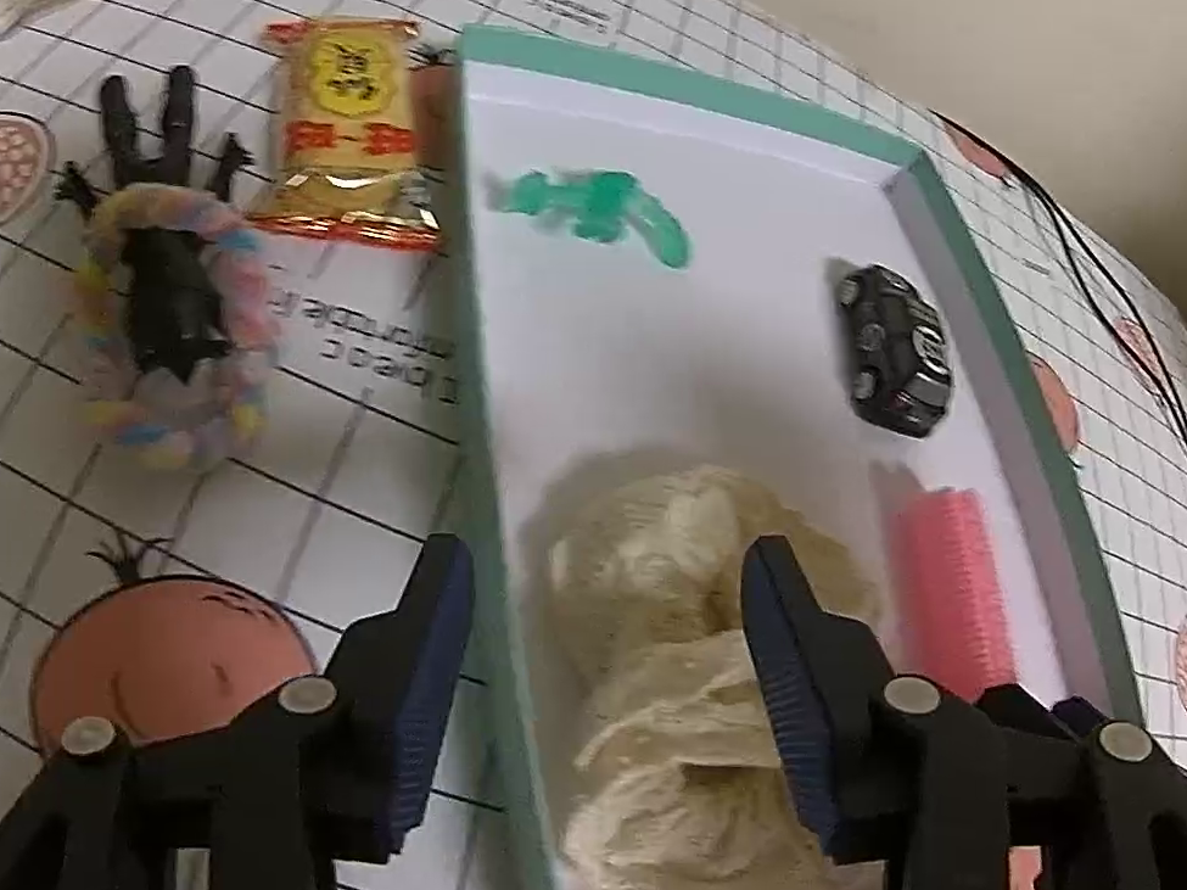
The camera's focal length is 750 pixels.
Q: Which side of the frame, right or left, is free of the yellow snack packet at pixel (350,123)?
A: right
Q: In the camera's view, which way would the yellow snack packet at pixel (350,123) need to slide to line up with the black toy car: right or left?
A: right
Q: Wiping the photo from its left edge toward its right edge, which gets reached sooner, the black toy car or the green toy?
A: the green toy
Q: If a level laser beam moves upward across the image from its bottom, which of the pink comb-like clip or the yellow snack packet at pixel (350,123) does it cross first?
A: the pink comb-like clip
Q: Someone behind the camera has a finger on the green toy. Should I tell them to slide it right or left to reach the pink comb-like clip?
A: right
